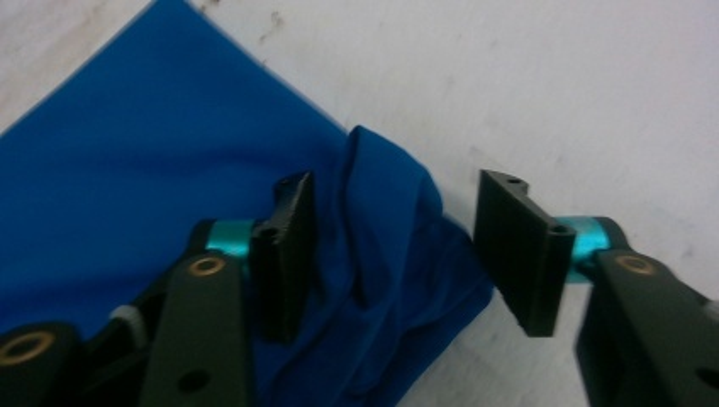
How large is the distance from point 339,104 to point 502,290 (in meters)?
0.082

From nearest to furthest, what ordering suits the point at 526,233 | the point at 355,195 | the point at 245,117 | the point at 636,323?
the point at 636,323 < the point at 526,233 < the point at 355,195 < the point at 245,117

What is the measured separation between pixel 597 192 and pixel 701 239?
2.9 cm

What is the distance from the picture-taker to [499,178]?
0.288 ft

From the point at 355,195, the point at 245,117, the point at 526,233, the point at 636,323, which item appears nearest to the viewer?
the point at 636,323

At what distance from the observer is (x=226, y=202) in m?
0.106

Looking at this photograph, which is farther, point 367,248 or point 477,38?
point 477,38

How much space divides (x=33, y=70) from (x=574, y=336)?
0.729 feet

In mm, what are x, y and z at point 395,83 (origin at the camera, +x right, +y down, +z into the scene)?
(13, -42, 131)

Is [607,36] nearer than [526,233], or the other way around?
[526,233]

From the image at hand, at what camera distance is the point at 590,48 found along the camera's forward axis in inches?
4.99

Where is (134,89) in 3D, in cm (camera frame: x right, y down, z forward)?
(-8.7, -4.4, 14.2)

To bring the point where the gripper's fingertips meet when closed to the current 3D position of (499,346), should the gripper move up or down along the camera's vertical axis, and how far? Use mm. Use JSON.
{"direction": "down", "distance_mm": 33}

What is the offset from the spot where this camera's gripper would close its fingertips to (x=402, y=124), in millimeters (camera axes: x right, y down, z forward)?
(6, -33, 13)

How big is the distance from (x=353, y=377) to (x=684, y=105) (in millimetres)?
130

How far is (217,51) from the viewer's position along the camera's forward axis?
14.4cm

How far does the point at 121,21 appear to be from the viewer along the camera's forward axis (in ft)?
0.516

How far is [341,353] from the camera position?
8.6cm

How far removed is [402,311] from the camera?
0.292ft

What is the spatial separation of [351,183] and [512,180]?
0.132ft

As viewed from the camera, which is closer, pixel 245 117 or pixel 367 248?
pixel 367 248

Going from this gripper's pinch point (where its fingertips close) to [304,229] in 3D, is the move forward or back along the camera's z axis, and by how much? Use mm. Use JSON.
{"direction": "back", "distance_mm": 25}

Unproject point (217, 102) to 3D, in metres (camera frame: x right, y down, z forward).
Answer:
(-0.052, -0.037, 0.136)

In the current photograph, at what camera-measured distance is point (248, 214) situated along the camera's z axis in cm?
10.4

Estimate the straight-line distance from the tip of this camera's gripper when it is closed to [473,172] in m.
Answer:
0.033

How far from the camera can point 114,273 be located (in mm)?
100

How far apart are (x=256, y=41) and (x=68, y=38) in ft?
0.282
